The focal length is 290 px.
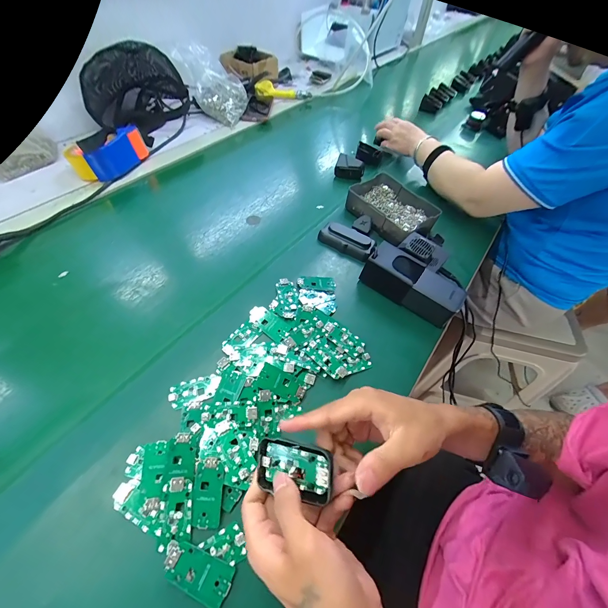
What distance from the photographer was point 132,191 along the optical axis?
699 mm

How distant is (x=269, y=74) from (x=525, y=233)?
3.071ft

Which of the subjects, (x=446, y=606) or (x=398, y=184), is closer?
(x=446, y=606)

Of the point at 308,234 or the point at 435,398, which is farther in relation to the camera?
the point at 435,398

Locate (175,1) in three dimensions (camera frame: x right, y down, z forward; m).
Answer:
(-0.566, -1.326, 1.271)

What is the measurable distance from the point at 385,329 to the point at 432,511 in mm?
277

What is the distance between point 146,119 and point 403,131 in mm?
669

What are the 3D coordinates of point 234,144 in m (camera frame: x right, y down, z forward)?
(-0.211, -0.485, 0.878)

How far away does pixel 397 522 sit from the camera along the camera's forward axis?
1.384ft

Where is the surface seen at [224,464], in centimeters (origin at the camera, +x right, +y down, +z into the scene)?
(-8.6, 17.5, 31.5)

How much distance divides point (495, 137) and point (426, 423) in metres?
1.058

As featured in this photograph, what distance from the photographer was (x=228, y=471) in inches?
12.26

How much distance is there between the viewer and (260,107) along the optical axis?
989 millimetres

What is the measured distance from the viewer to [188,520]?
0.293 m

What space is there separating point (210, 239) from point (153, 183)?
330 mm

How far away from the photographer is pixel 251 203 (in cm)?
62.6

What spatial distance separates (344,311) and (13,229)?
0.592 metres

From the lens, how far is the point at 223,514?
301 millimetres

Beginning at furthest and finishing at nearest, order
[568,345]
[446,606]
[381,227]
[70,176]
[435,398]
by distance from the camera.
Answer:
[435,398]
[568,345]
[70,176]
[381,227]
[446,606]

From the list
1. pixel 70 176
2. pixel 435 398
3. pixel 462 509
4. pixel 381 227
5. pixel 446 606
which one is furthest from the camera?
pixel 435 398

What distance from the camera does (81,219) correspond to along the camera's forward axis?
2.081ft

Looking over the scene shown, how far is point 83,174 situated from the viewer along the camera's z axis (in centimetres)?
62.4

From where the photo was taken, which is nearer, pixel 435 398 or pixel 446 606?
pixel 446 606
